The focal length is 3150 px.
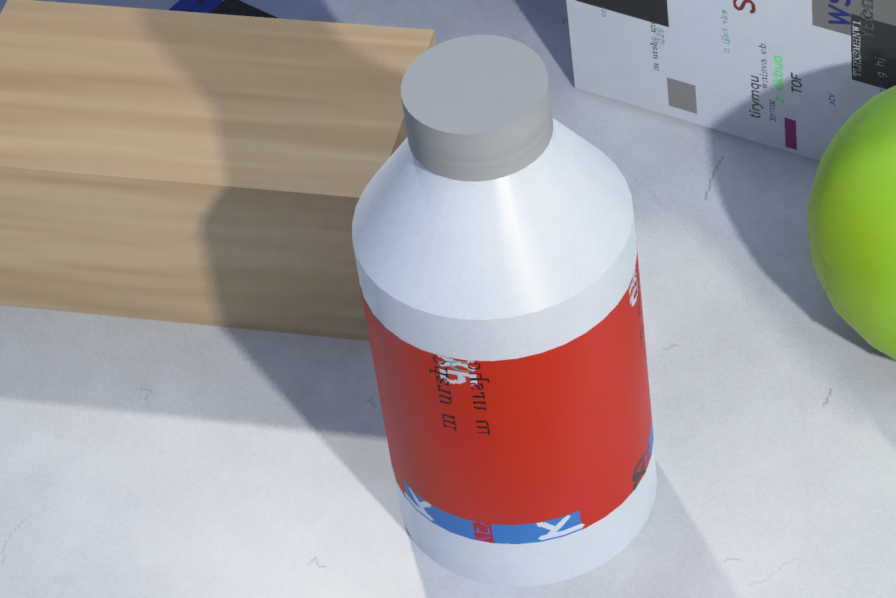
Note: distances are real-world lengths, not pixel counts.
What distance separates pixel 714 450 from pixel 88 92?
0.17m

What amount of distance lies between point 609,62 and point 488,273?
0.17 meters

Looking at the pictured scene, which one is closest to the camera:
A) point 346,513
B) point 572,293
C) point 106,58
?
point 572,293

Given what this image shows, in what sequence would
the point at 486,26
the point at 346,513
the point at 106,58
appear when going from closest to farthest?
the point at 346,513 < the point at 106,58 < the point at 486,26

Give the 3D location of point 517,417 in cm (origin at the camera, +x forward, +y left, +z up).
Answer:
(66.4, -1.5, -2.5)

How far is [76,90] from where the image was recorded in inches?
30.07

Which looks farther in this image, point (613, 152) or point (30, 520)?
point (613, 152)

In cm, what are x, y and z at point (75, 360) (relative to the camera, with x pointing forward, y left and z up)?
(76.8, 9.1, -1.5)

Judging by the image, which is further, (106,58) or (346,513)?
(106,58)

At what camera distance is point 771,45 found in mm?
770

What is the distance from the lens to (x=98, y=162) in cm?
74.5

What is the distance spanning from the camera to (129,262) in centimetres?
76.2

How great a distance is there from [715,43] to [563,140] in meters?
0.14

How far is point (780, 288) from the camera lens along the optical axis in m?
0.76

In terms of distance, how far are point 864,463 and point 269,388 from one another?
0.14 meters

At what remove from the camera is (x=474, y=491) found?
68.3cm

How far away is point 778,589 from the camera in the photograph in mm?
696

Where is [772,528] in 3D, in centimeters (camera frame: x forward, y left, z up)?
(70.8, -7.3, -5.2)

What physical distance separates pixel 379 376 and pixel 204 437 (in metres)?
0.08

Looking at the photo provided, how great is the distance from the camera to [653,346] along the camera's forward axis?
0.75 meters

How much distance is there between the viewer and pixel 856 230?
70.2cm

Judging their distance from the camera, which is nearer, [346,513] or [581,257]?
[581,257]

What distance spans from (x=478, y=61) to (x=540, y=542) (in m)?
0.12
